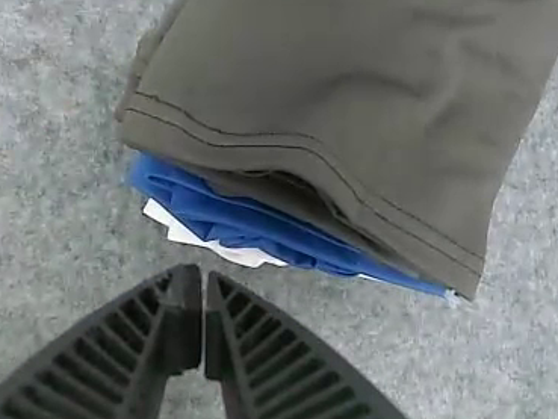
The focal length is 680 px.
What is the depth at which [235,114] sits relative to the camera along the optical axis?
0.836 feet

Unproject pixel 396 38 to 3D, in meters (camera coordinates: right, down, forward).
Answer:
(0.051, -0.074, 0.293)

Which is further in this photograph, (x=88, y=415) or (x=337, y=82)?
(x=337, y=82)

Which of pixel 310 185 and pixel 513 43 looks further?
pixel 513 43

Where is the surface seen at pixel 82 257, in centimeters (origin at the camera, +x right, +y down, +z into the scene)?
(-8.3, 2.1, 28.7)

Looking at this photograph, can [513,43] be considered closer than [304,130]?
No

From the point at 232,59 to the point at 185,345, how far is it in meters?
0.154

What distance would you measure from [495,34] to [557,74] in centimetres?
10.6

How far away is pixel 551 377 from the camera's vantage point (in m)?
0.367

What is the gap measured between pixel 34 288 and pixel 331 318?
0.446ft

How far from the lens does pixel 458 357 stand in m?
0.349

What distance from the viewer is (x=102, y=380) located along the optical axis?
0.100 metres

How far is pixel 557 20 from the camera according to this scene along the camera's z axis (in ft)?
0.999

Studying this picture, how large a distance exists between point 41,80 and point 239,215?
10.5 cm

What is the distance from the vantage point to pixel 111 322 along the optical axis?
11.7cm

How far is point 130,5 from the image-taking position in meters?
0.300

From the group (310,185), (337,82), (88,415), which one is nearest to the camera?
(88,415)

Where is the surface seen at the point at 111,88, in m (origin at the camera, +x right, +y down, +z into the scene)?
(-0.074, -0.053, 0.296)

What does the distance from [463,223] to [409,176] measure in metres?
0.030

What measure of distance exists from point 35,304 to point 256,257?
0.094 m

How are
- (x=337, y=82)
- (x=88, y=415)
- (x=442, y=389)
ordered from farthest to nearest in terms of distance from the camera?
(x=442, y=389), (x=337, y=82), (x=88, y=415)

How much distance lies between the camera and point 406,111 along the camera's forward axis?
0.939 feet

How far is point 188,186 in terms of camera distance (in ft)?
0.861
